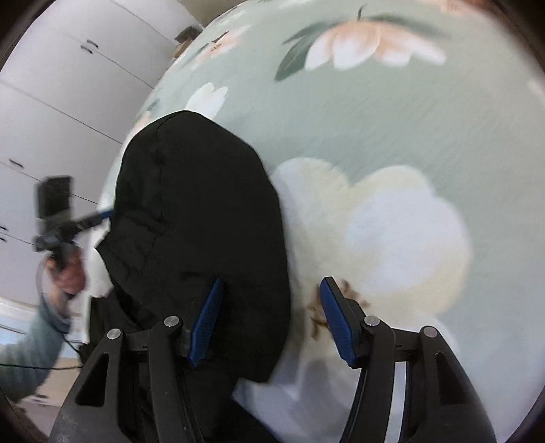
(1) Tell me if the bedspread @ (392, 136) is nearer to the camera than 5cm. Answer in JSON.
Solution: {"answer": false}
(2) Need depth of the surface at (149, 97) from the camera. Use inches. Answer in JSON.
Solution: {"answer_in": 21.9}
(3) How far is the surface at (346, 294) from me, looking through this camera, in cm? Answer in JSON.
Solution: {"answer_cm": 10.3}
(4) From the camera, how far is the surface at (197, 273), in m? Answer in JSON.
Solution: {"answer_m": 0.117}
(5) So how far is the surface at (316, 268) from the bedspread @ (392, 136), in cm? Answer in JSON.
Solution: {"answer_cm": 9.9}
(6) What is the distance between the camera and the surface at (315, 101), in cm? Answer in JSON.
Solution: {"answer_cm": 15.3}
